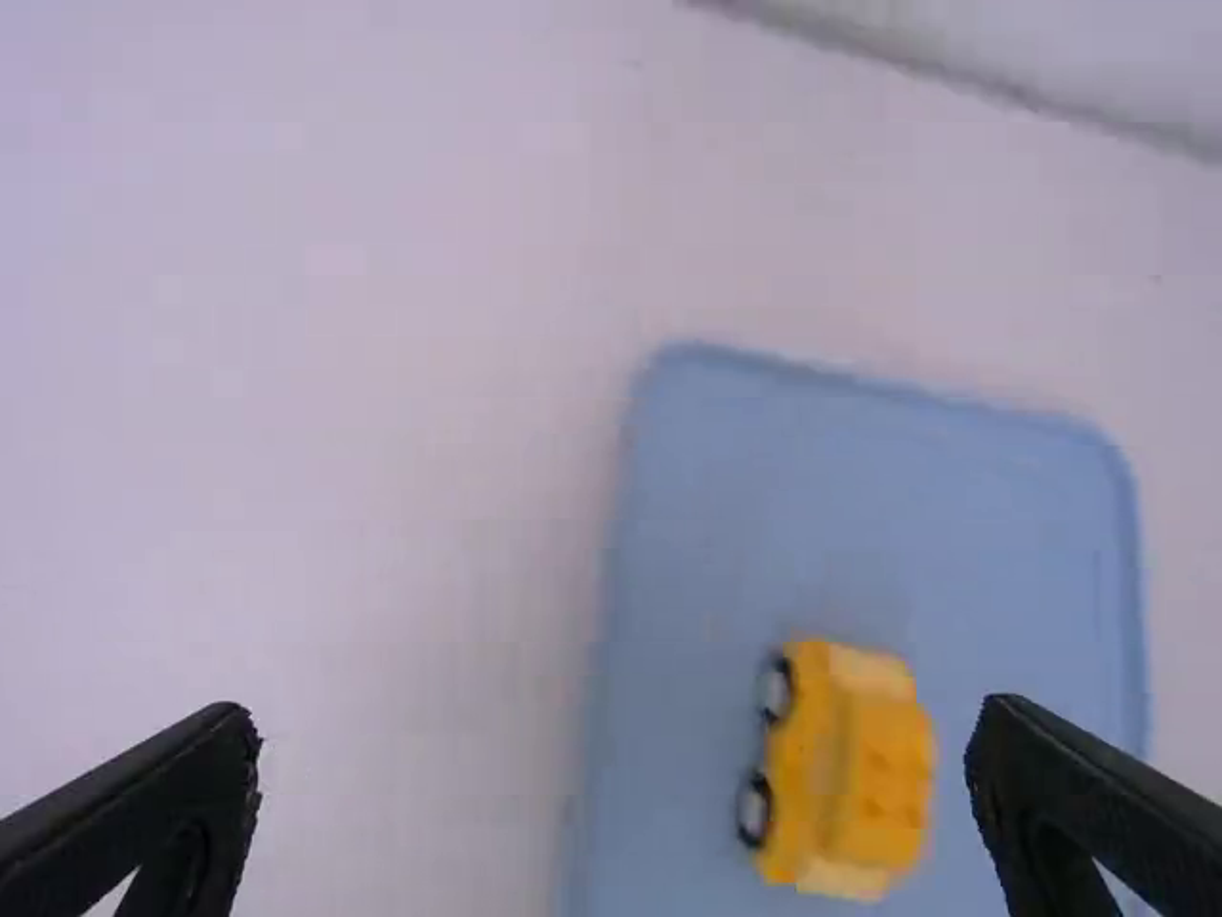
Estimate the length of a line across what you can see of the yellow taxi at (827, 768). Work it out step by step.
Real span ≈ 7.1 cm
Endpoints: (758, 754), (930, 790)
Span in pixels = √((930 - 758)² + (790 - 754)²) = 176 px
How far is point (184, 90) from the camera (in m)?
0.328
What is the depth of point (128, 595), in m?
0.283
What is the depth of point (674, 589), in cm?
33.1
